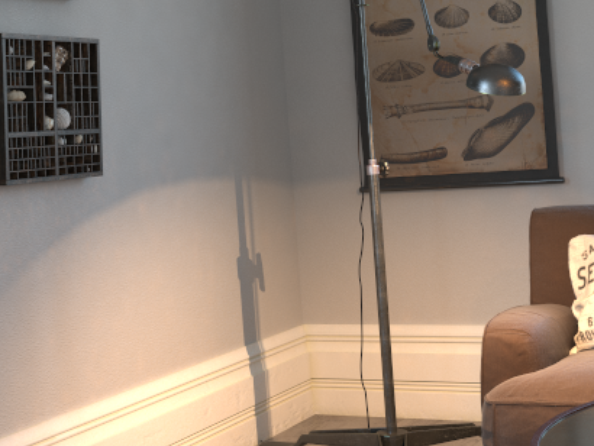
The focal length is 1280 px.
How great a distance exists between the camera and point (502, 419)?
354 cm

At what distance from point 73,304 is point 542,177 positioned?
1845mm

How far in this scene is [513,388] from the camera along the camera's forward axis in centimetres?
355

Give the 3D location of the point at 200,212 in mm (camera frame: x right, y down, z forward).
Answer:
(-338, -39, 4495)

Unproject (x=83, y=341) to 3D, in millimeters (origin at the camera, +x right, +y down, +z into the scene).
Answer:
(-639, 352, 3835)

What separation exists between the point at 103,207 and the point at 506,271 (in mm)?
1648

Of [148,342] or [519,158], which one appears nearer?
[148,342]

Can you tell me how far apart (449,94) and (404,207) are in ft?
1.56

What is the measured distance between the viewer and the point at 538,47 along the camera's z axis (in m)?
4.67

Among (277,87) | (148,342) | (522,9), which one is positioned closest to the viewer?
(148,342)

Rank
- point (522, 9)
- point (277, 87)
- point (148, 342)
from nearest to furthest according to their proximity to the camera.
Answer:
point (148, 342) → point (522, 9) → point (277, 87)

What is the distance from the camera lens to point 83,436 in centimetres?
378

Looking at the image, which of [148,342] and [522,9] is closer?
[148,342]

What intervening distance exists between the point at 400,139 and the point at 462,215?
0.37 metres

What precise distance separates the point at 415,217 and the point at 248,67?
0.86 m

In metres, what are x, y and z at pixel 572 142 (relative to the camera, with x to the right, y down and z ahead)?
(0.99, -0.29, 4.68)

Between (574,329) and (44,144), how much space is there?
1691mm

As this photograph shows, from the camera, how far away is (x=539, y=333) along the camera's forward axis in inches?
145

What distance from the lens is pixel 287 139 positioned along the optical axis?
5.14 m

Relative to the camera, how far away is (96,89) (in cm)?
382

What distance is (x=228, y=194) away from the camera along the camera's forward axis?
15.4 ft

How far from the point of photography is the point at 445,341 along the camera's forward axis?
4.94 metres

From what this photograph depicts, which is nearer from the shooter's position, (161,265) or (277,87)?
(161,265)
